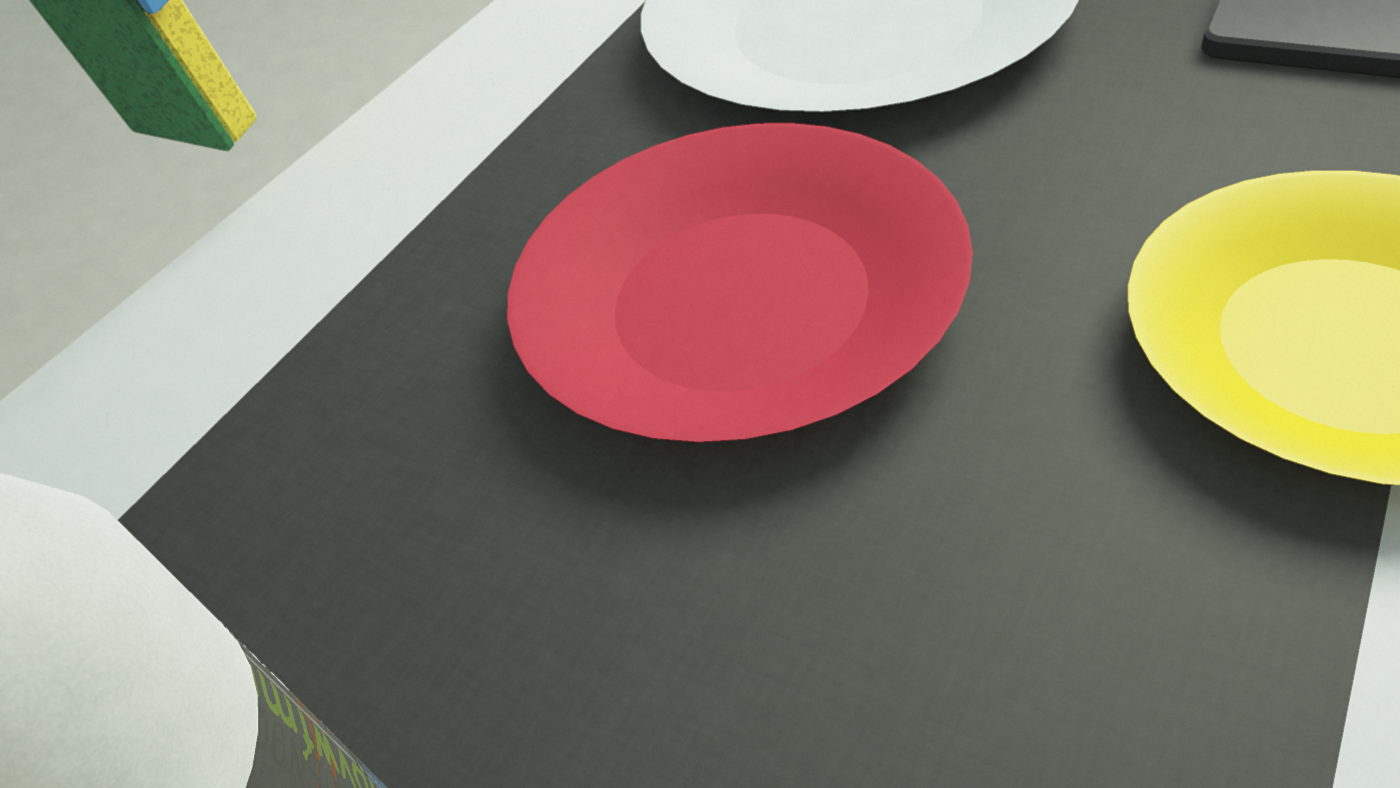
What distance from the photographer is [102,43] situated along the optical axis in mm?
501

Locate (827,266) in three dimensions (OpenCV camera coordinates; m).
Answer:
(0.055, -0.055, 0.448)

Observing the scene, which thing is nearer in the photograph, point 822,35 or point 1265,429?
point 1265,429

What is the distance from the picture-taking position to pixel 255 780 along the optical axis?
0.572ft

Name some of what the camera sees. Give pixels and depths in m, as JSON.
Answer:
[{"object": "plate", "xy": [739, 282], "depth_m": 0.451}]

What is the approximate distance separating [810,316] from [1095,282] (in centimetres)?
11.5

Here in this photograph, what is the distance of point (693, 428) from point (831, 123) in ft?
0.718

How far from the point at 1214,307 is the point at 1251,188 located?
5.7 centimetres

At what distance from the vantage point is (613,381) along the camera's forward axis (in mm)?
415

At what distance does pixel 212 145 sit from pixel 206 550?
0.782 ft

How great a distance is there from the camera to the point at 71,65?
2.913 metres

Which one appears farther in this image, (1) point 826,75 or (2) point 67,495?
(1) point 826,75

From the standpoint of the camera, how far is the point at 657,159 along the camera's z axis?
0.491 m

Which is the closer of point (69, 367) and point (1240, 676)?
point (1240, 676)

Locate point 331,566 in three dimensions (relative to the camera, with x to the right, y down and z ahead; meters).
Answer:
(-0.138, 0.064, 0.391)

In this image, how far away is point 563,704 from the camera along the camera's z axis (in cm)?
33.7

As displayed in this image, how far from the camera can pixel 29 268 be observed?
7.438 ft

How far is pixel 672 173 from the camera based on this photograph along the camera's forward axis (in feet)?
1.607
